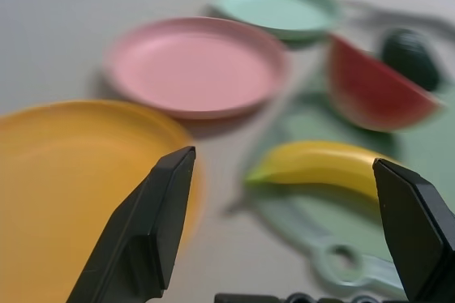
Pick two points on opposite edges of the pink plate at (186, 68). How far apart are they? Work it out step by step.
Physical span ≈ 19.3 cm
Endpoints: (107, 68), (285, 68)
Span in pixels = 285 - 107 = 178 px
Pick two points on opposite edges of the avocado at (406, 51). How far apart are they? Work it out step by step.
Physical span ≈ 7.5 cm
Endpoints: (386, 38), (440, 74)
Span in pixels = sqrt((440 - 386)^2 + (74 - 38)^2) = 65 px
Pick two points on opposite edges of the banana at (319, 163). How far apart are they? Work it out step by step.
Physical span ≈ 3.5 cm
Endpoints: (317, 183), (323, 141)
Span in pixels = sqrt((323 - 317)^2 + (183 - 141)^2) = 42 px
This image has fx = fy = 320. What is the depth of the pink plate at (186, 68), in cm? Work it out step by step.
Depth = focal length * physical span / span in pixels = 320 * 19.3 / 178 = 34.7 cm
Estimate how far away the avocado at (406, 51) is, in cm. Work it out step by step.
Depth = focal length * physical span / span in pixels = 320 * 7.5 / 65 = 36.9 cm
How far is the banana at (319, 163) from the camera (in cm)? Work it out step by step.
Depth = focal length * physical span / span in pixels = 320 * 3.5 / 42 = 26.7 cm
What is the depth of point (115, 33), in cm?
41.4
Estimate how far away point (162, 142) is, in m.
0.284
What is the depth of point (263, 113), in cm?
33.6
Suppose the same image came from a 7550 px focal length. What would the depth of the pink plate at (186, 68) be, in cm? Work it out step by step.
Depth = focal length * physical span / span in pixels = 7550 * 19.3 / 178 = 818.6 cm
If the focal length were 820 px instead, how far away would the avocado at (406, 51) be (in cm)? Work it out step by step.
Depth = focal length * physical span / span in pixels = 820 * 7.5 / 65 = 94.6 cm
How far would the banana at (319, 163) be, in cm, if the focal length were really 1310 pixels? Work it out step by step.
Depth = focal length * physical span / span in pixels = 1310 * 3.5 / 42 = 109.2 cm
